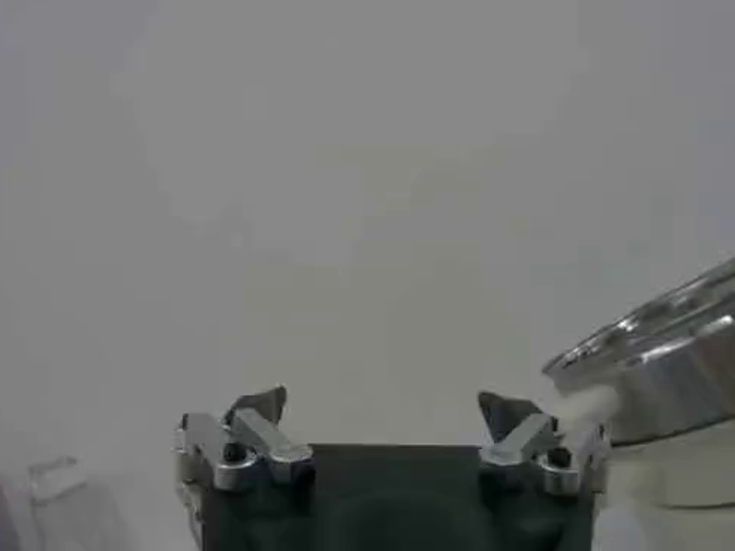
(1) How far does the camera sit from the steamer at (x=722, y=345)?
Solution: 0.336 meters.
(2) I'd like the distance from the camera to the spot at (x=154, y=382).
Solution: 0.674 meters.
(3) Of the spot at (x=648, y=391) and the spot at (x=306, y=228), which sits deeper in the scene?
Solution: The spot at (x=306, y=228).
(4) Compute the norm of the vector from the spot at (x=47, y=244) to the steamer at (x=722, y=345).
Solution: 0.791 meters.
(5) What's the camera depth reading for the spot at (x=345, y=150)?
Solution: 0.717 meters.
